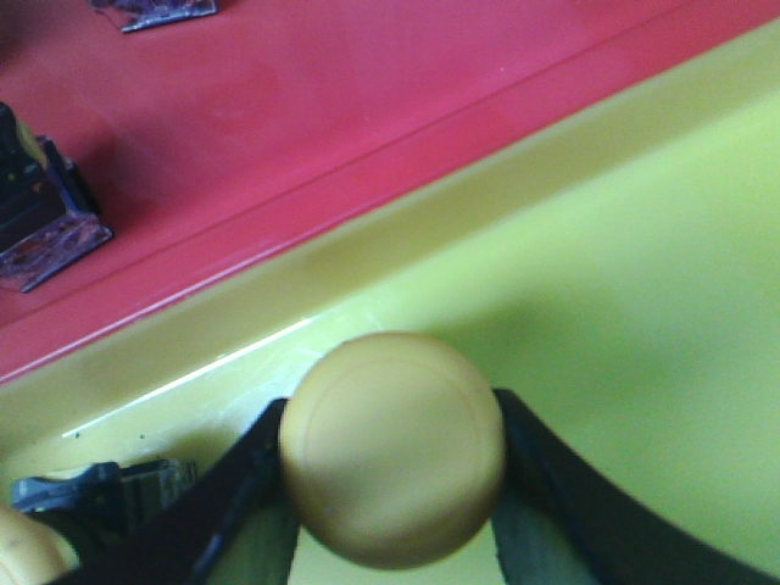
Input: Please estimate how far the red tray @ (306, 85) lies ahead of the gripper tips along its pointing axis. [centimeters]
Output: About 10.2 centimeters along the axis.
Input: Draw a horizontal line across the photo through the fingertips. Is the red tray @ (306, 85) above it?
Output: Yes.
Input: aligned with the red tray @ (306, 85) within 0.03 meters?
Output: no
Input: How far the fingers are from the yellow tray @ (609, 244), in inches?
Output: roughly 3.8 inches
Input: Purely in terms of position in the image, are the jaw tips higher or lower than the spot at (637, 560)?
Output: In the image, the jaw tips appear higher than the spot at (637, 560).
